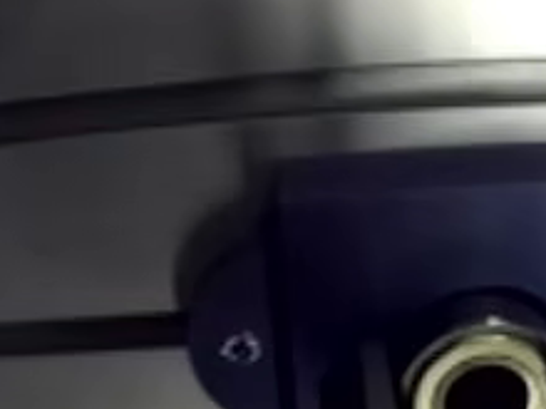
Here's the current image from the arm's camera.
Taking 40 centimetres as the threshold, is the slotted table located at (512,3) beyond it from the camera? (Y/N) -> N
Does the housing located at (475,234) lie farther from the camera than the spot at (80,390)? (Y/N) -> N
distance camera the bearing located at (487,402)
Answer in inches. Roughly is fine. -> 7
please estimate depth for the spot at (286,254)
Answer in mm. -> 176
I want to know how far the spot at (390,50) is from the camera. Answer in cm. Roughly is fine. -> 18
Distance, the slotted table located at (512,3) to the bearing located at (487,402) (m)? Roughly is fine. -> 0.08
